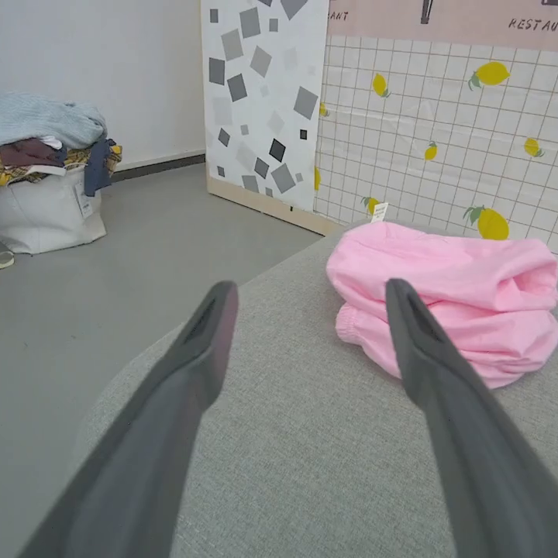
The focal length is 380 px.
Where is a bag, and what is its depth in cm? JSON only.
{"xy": [39, 215], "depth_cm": 113.4}
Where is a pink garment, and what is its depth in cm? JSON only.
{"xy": [483, 281], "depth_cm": 28.2}
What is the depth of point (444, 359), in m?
0.087
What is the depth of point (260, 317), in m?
0.370
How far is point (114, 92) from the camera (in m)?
1.596
